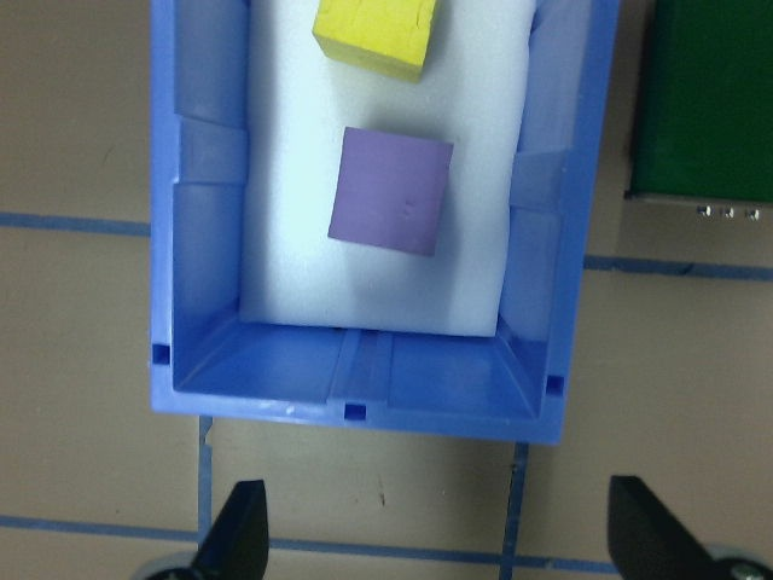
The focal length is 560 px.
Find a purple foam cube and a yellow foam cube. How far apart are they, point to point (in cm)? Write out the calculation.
Purple foam cube: at (393, 191), depth ≈ 29.2 cm
Yellow foam cube: at (372, 34), depth ≈ 27.8 cm
Difference in the image plane ≈ 7.7 cm
Depth difference = 29.2 − 27.8 = 1.4 cm
Distance = √(difference in the image plane² + depth difference²) = √(7.7² + 1.4²) = 7.8 cm
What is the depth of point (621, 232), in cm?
38.4
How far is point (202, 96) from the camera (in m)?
0.275
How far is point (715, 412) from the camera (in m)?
0.407
